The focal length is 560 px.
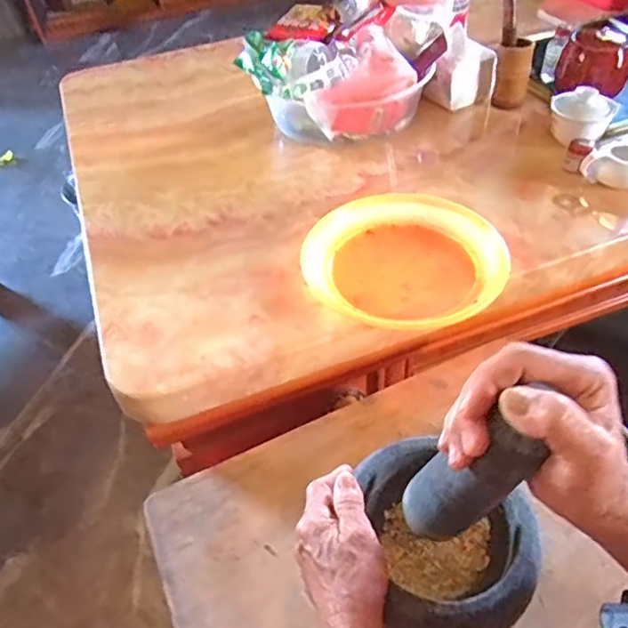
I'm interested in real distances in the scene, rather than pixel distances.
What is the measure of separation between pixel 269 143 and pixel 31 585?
2.661 feet

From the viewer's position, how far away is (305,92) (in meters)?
0.782

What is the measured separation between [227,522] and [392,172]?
524 millimetres

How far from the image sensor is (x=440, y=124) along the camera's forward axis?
897mm

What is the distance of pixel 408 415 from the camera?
22.89 inches

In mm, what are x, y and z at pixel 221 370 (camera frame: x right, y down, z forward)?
(-94, 57, 571)

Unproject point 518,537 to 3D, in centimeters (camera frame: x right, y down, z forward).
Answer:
(14.4, 15.7, 39.6)

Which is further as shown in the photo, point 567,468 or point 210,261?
point 210,261

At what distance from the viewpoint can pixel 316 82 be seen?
77.2cm

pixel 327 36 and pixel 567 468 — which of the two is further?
pixel 327 36

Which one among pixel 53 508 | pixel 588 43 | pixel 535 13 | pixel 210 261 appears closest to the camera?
pixel 210 261

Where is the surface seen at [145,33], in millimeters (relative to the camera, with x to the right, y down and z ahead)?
(-759, -1264, 2536)

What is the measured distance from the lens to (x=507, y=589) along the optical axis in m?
0.370

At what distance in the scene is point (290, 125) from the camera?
0.875 metres

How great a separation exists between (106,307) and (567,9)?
1210mm

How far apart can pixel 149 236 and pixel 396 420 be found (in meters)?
0.400

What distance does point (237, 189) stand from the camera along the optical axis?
79.6 centimetres

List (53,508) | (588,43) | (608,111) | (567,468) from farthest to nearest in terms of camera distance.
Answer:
(53,508)
(588,43)
(608,111)
(567,468)

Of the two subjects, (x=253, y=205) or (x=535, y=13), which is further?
(x=535, y=13)

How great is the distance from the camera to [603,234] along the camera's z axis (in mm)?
688

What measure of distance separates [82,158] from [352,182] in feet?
1.388

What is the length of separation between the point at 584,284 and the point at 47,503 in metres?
0.972

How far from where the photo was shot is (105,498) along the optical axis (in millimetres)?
1031
